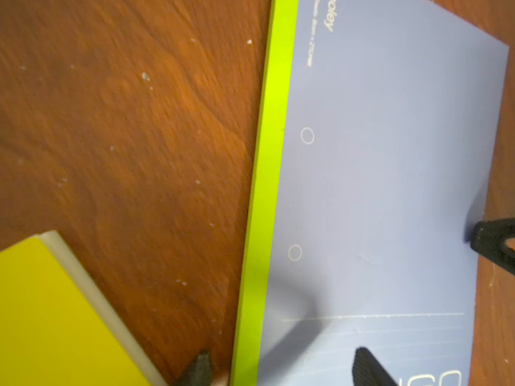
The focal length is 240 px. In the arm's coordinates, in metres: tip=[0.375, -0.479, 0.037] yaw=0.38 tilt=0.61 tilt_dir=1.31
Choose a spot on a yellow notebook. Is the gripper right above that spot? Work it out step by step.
Yellow notebook: at (45, 361)
Where the gripper would land: (274, 337)
Offset right in the image: about -0.077 m
Offset up in the image: about 0.008 m (measured in the arm's xy plane; from this camera angle, the point appears below the landing spot)
Image right, in the arm's axes = (cos(yaw), sin(yaw)) = (cos(0.38), sin(0.38)) = (0.929, 0.371)
Image up, in the arm's axes = (-sin(yaw), cos(yaw)) = (-0.371, 0.929)
Move = offset right * image right + offset up * image up = -0.077 * (0.929, 0.371) + 0.008 * (-0.371, 0.929) = (-0.075, -0.021) m
Goal = tip + move = (0.375, -0.479) + (-0.075, -0.021) = (0.300, -0.500) m
Length of the move = sqrt((-0.075)^2 + (-0.021)^2) = 0.078 m
Lined up (within 0.02 m)? 0.078 >= 0.02, so no
